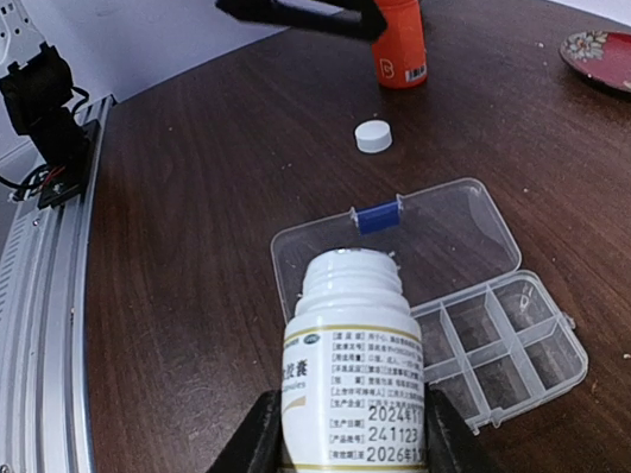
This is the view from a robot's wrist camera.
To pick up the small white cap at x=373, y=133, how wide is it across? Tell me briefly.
Something like 2.8 cm.
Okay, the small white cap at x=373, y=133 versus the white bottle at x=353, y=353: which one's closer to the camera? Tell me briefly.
Going with the white bottle.
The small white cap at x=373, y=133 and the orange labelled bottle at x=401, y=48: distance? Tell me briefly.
Roughly 10.4 cm in a straight line.
